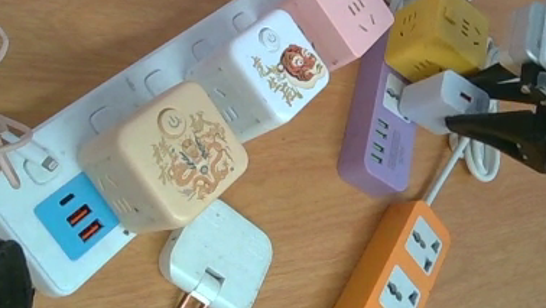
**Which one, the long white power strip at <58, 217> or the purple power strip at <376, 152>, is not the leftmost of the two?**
The purple power strip.

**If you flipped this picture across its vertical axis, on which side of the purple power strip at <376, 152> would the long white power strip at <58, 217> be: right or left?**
Right.

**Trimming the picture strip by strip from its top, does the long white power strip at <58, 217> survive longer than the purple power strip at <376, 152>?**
Yes.

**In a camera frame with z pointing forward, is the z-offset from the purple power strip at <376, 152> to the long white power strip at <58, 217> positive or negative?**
Negative.

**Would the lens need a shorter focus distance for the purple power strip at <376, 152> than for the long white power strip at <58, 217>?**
No.

